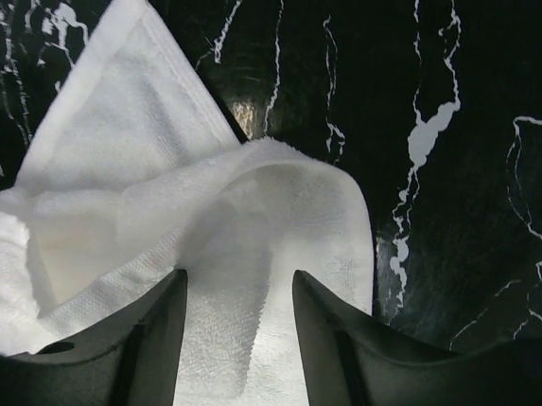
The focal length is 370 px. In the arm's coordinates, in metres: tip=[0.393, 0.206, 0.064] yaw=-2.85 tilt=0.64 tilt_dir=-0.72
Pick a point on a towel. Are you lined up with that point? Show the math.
Towel: pixel (137, 185)
Where the gripper would land if lowered straight down: (248, 268)
Offset right in the picture ≈ -0.064 m
Offset up in the picture ≈ 0.030 m
Picture right, in the arm's axes = (cos(yaw), sin(yaw)) = (cos(-2.85), sin(-2.85)) = (-0.958, -0.287)
Picture up, in the arm's axes = (-sin(yaw), cos(yaw)) = (0.287, -0.958)
Move = offset right × picture right + offset up × picture up = -0.064 × (-0.958, -0.287) + 0.030 × (0.287, -0.958) = (0.070, -0.010) m
New position = tip + move = (0.393, 0.206) + (0.070, -0.010) = (0.463, 0.196) m
Distance to move = √(0.070² + (-0.010)²) = 0.071 m
Lined up (within 0.02 m)? 0.071 ≥ 0.02, so no
